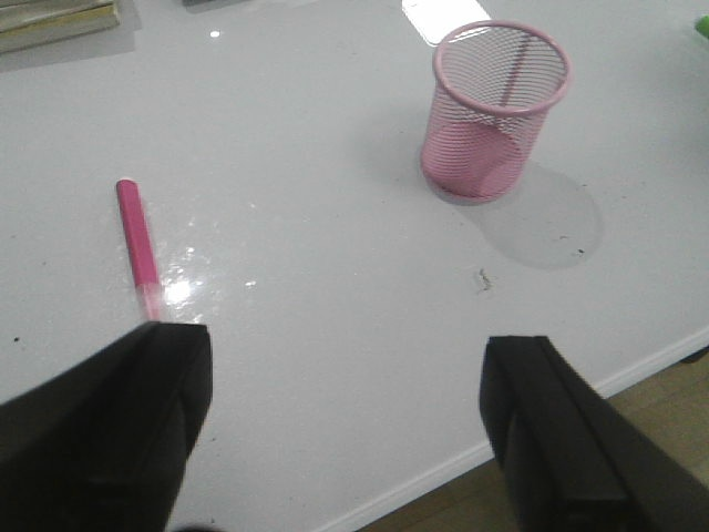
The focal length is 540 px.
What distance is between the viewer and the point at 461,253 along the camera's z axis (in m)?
0.393

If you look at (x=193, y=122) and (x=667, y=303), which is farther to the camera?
(x=193, y=122)

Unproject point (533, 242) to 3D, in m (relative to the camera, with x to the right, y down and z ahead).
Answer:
(0.130, 0.001, 0.398)

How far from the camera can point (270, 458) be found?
31.9cm

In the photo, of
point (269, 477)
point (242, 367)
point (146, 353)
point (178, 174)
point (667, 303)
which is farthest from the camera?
point (178, 174)

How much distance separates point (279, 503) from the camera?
1.005ft

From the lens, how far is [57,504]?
0.071 m

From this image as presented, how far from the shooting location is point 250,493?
30.9cm

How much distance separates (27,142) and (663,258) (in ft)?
1.640

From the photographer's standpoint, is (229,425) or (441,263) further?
(441,263)

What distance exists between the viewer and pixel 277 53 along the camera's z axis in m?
0.506

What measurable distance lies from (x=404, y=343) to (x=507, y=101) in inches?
7.64

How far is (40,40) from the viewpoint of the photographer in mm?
505

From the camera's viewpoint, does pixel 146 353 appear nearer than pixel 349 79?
Yes

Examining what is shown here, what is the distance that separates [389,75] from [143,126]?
21.7cm

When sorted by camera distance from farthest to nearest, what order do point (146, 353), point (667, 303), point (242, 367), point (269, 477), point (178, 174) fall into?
point (178, 174)
point (667, 303)
point (242, 367)
point (269, 477)
point (146, 353)

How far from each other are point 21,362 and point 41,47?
0.313 m

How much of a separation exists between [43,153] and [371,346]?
1.014 feet

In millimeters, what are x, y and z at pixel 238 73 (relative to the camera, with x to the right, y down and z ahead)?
(-105, -151, 491)

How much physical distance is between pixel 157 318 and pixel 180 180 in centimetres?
11.7

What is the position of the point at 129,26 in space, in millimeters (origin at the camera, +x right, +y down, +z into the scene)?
(-217, -206, 525)

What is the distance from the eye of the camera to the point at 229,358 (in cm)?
35.1

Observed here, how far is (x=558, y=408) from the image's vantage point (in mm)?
87
